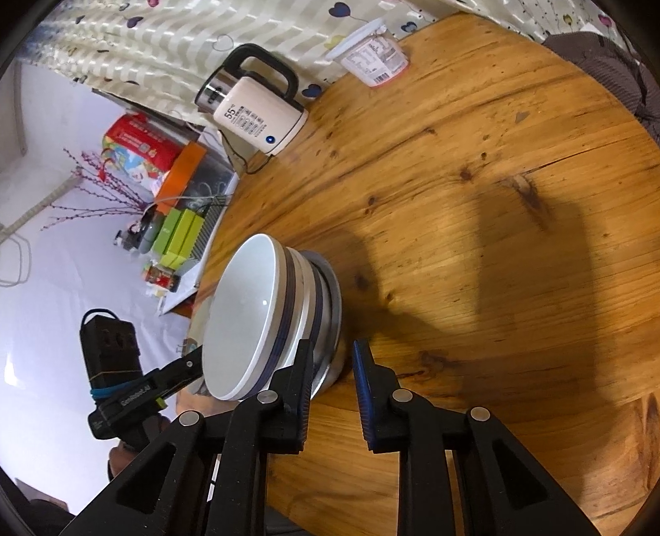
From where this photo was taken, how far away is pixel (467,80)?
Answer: 191 mm
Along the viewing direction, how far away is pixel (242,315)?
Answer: 186 mm
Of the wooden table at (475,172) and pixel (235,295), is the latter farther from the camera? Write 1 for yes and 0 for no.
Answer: 1
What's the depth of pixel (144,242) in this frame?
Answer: 670 mm
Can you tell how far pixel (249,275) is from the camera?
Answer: 188 mm
